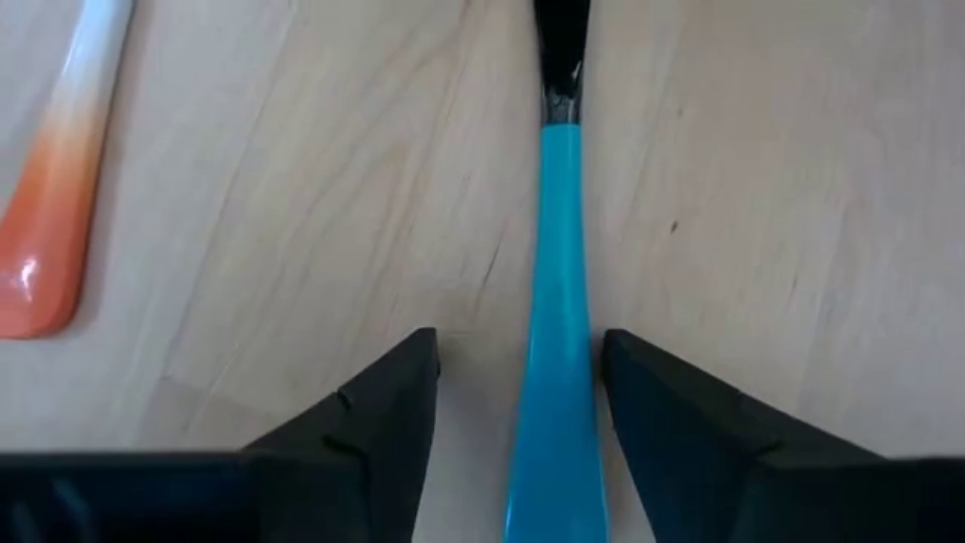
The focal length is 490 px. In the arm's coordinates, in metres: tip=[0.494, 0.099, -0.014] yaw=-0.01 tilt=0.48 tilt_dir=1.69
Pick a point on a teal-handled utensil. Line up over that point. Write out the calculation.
Teal-handled utensil: pixel (557, 302)
Going straight down, the gripper lands at: (529, 353)
Gap right in the image ≈ 0.005 m
Gap up in the image ≈ 0.011 m
Image right, in the arm's axes = (cos(yaw), sin(yaw)) = (cos(-0.01), sin(-0.01)) = (1.000, -0.010)
Image up, in the arm's axes = (-sin(yaw), cos(yaw)) = (0.010, 1.000)
Move = gap right × image right + gap up × image up = 0.005 × (1.000, -0.010) + 0.011 × (0.010, 1.000) = (0.005, 0.011) m
New position = tip + move = (0.494, 0.099) + (0.005, 0.011) = (0.499, 0.110) m
Length of the move = √(0.005² + 0.011²) = 0.012 m
Lined up before the move (within 0.02 m)? 0.012 < 0.02, so yes
